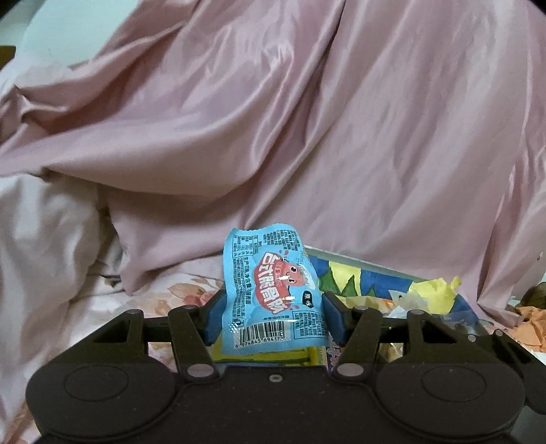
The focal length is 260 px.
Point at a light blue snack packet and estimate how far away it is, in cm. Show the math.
Pixel: (273, 290)
Endpoints: (227, 294), (317, 282)
Size in pixels = √((317 − 227)² + (294 − 282)²) = 91 px
Real size ≈ 5.1 cm
Distance = focal length × real size ÷ size in pixels = 260 × 5.1 ÷ 91 = 14.6 cm
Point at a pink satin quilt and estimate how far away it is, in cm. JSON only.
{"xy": [307, 120], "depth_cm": 32.2}
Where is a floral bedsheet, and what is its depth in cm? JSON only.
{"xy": [177, 290], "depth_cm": 26.6}
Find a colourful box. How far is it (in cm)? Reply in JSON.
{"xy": [369, 280], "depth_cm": 38.2}
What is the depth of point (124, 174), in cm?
20.6
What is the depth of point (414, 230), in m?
0.440
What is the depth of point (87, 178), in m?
0.184
